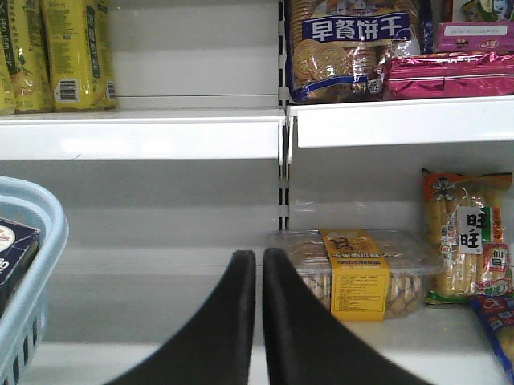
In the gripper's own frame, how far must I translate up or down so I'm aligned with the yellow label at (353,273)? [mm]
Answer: down 223 mm
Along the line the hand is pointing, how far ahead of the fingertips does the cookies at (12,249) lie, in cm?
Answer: about 13.2 cm
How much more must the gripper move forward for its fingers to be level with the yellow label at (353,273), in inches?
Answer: about 12.8 in
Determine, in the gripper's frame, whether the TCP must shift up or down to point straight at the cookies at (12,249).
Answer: down
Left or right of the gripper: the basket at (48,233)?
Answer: left
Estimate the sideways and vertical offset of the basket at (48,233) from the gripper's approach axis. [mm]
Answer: left 152 mm, then down 74 mm
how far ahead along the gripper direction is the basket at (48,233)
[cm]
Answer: about 16.5 cm
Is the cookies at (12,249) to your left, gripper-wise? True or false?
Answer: true
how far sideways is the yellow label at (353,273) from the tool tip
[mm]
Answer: right 127 mm
